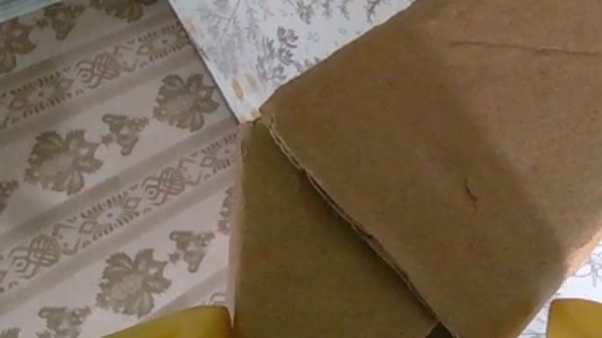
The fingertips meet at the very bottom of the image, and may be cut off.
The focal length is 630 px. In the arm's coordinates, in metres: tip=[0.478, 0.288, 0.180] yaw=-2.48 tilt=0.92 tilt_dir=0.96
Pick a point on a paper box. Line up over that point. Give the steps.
Paper box: at (428, 176)
Where the gripper would land: (392, 332)
Gap right in the image: about -0.010 m (measured parallel to the ground, though from here the point appears right of the landing spot)
Gap up in the image: about 0.017 m
Image right, in the arm's axes = (cos(yaw), sin(yaw)) = (cos(-2.48), sin(-2.48)) = (-0.789, -0.614)
Image up, in the arm's axes = (-sin(yaw), cos(yaw)) = (0.614, -0.789)
Move = gap right * image right + gap up * image up = -0.010 * (-0.789, -0.614) + 0.017 * (0.614, -0.789) = (0.018, -0.007) m
Goal = tip + move = (0.478, 0.288) + (0.018, -0.007) = (0.496, 0.281) m
Distance to move = sqrt(0.018^2 + (-0.007)^2) = 0.019 m
Lined up before moving (within 0.02 m)? 0.019 < 0.02, so yes
